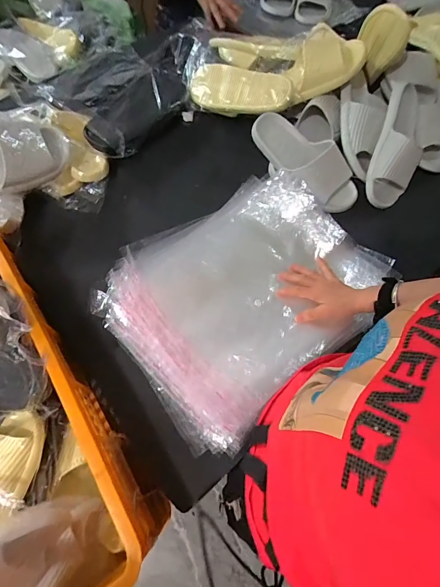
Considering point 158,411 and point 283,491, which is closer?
point 283,491

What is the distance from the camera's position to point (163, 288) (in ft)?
1.960

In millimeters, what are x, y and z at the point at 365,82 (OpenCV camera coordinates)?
(335, -485, 787)

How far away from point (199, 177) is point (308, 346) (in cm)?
47.2

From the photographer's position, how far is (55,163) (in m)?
0.677

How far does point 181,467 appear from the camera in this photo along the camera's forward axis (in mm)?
521

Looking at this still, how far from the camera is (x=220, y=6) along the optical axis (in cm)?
99.2

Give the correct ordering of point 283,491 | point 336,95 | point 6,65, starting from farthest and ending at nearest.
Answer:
point 6,65
point 336,95
point 283,491

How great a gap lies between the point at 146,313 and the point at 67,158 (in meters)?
0.380

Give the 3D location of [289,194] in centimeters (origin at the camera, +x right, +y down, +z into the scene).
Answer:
(13.3, -18.9, 65.6)

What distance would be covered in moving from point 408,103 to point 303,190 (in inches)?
15.17

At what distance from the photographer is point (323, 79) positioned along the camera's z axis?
723 millimetres

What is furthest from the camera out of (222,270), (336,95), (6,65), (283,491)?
(6,65)

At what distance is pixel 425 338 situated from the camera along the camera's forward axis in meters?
0.232

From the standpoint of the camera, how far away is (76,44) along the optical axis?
1172 millimetres

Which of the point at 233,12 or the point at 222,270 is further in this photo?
the point at 233,12

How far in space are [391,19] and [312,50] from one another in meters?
0.155

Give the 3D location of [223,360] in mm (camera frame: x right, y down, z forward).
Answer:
(6, 108, 553)

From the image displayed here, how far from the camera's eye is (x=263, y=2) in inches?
40.80

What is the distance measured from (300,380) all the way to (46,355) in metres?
0.354

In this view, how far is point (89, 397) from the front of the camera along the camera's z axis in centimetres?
60.4

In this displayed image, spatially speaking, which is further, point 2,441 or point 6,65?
point 6,65

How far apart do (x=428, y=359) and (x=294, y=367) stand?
328 millimetres
